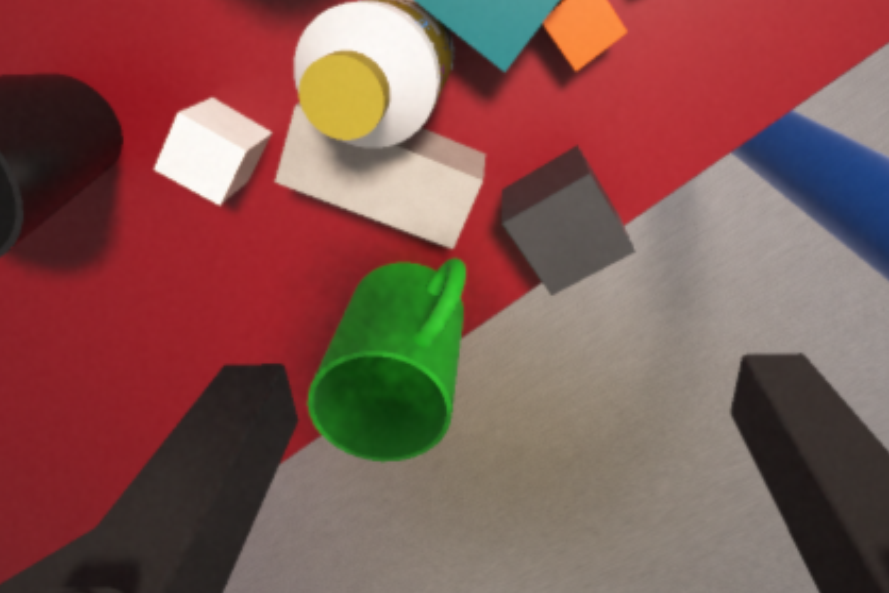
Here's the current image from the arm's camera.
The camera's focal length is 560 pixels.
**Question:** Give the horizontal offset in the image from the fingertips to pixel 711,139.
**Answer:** right by 0.122 m

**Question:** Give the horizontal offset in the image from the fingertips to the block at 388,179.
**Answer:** left by 0.062 m

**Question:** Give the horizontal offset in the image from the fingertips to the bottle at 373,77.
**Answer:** left by 0.047 m

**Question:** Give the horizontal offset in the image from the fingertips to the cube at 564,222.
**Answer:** right by 0.031 m

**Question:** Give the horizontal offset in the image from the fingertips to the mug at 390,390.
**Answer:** left by 0.075 m

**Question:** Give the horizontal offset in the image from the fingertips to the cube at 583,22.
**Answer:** right by 0.038 m

